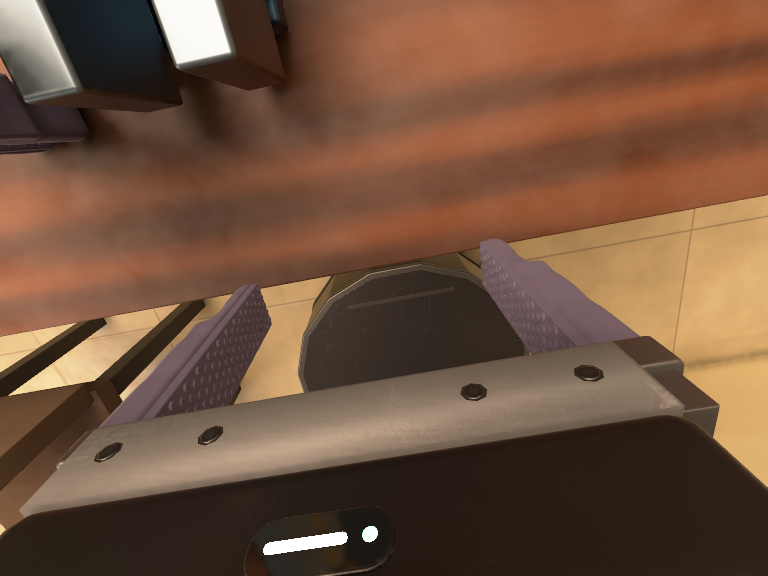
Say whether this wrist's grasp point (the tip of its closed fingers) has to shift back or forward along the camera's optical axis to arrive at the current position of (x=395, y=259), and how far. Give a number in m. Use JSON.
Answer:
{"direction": "forward", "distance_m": 0.040}

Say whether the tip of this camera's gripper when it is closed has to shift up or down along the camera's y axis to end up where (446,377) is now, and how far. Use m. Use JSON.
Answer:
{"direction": "down", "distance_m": 0.019}

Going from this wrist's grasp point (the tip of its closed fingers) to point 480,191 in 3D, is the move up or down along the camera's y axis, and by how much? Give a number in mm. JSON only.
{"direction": "up", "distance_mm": 54}

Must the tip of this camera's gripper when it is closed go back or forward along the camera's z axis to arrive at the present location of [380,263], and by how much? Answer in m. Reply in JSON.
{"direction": "forward", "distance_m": 0.041}

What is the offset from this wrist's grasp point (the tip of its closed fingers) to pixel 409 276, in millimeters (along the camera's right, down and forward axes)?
(63, -24, 637)

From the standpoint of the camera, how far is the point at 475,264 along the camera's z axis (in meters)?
0.988

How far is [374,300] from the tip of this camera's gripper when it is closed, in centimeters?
66.0

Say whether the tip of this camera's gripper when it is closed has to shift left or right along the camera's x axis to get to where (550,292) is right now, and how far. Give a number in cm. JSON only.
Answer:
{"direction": "right", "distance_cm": 5.9}

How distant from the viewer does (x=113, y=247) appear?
21.9 centimetres

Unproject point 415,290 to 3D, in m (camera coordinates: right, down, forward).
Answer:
(0.072, 0.006, 0.837)

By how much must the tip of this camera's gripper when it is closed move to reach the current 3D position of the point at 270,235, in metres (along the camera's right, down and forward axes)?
(-0.061, -0.029, 0.033)

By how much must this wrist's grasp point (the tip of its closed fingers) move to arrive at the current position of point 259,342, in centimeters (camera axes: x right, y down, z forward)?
(-5.2, 2.7, -1.4)

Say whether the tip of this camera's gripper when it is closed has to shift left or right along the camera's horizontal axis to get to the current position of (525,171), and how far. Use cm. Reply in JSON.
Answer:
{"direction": "right", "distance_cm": 8.6}

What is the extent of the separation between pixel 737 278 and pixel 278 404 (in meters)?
1.511

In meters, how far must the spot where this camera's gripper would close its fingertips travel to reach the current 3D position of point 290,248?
0.066

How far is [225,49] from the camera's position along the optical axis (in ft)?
0.357

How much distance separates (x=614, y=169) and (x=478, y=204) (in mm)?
78

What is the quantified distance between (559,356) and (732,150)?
8.90 inches

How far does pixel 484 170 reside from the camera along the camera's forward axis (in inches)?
8.10

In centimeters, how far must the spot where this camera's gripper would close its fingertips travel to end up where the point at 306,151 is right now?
8.2
